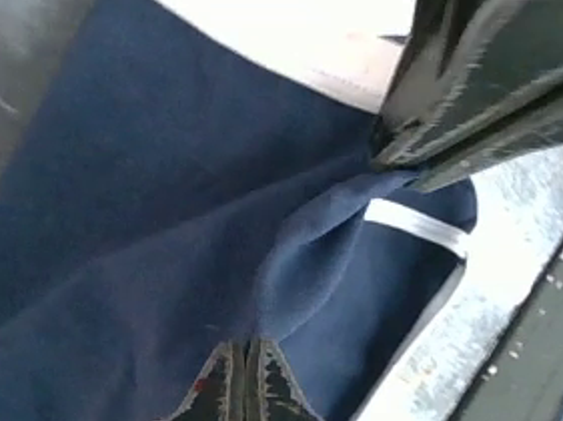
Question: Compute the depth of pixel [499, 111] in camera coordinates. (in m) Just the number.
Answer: 0.138

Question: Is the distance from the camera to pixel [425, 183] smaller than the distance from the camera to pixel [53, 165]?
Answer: Yes.

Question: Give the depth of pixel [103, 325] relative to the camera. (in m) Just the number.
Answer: 0.219

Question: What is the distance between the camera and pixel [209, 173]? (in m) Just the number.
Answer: 0.230

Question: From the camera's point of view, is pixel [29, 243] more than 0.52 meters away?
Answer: No.

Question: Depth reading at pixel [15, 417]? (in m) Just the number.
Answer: 0.218

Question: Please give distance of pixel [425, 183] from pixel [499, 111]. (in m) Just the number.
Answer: 0.044

